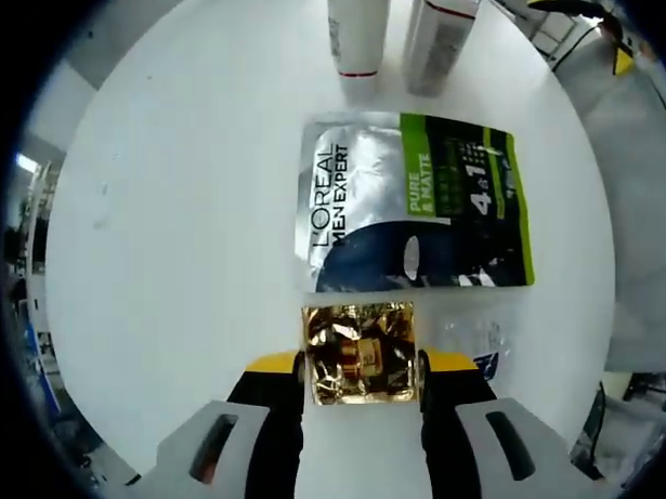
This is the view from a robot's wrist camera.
<question>What's the straight distance from pixel (291, 99) over to pixel (406, 248) (centimetres)? Roughly is fine. Format: JSON</question>
<answer>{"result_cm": 14}</answer>
<question>Give me the depth of pixel (300, 265). Measure in centimetres. Roughly is fine. Format: JSON</question>
<answer>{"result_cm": 13}</answer>
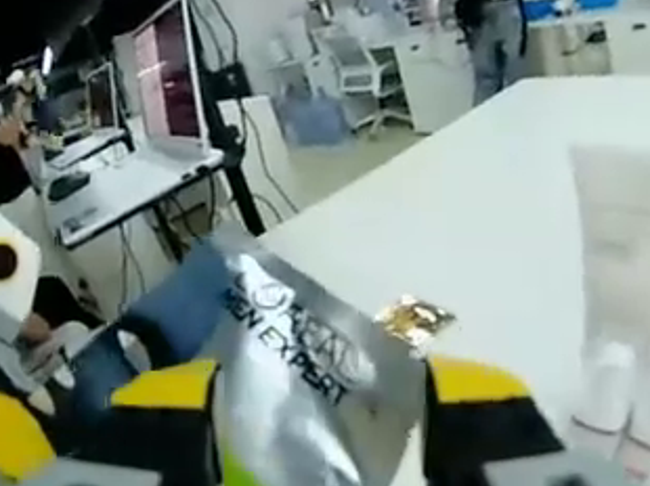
<question>What's the straight distance from pixel (256, 24) over to pixel (311, 212) (centimetres)? Roughly is fine. Format: JSON</question>
<answer>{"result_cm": 415}</answer>
<question>Give me the depth of pixel (105, 371). Measure in centimetres. Roughly is fine. Format: JSON</question>
<answer>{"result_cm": 15}</answer>
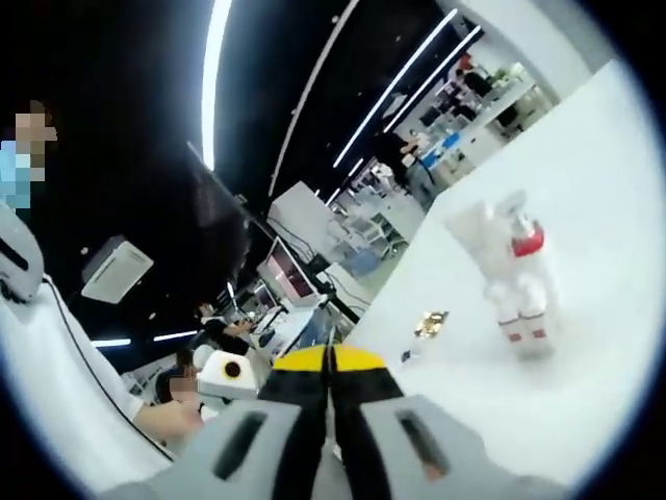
<question>What's the straight distance from pixel (337, 73) over to pixel (437, 249) (centimetres)? Roughly is fine. Format: JSON</question>
<answer>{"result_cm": 344}</answer>
<question>Give me the depth of pixel (337, 73). Measure in centimetres. Roughly is fine. Format: JSON</question>
<answer>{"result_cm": 263}</answer>
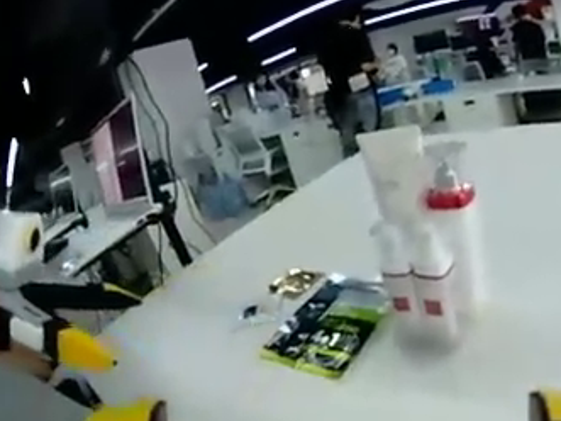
<question>What's the straight distance from pixel (243, 328) over to pixel (478, 117) (centimetres)? Roughly is fine. Format: JSON</question>
<answer>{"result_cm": 224}</answer>
<question>Give me the depth of pixel (61, 347). Measure in centimetres. Roughly is fine. Format: JSON</question>
<answer>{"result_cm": 22}</answer>
